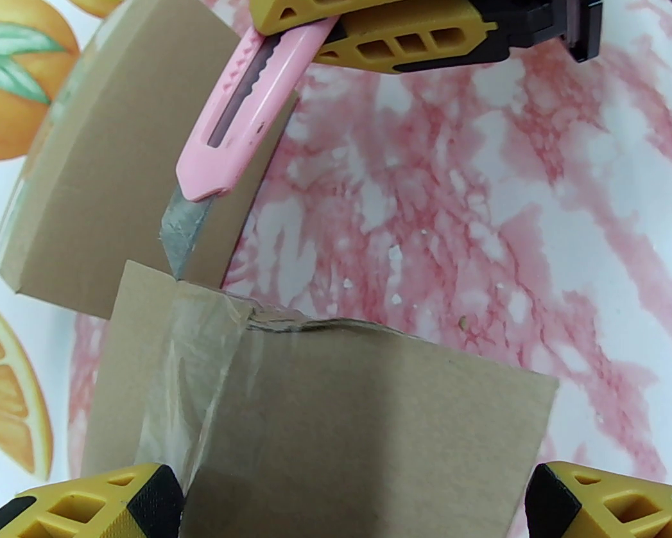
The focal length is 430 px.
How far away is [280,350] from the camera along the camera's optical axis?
0.313 feet

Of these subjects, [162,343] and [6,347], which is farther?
[6,347]

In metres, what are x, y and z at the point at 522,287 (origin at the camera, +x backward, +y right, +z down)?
(-0.230, 0.106, 0.010)

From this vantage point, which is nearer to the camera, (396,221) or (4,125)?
(396,221)

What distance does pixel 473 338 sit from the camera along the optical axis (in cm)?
23.6

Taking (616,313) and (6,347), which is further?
(6,347)

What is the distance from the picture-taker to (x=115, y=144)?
23.3cm

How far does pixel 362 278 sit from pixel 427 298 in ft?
0.153

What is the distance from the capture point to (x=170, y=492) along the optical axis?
0.285ft

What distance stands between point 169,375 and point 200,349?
0.045 feet

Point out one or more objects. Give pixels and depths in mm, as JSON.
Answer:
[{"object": "knife", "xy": [240, 122], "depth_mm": 113}]

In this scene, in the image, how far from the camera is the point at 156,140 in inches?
10.15

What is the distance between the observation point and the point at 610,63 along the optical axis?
0.764ft

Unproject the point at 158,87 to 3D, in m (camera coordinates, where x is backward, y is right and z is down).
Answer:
(-0.248, -0.117, -0.119)

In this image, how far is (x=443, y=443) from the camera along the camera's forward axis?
7.8 cm

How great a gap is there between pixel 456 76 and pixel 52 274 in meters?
0.308

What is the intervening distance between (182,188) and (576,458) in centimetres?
22.3

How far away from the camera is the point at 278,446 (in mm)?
90
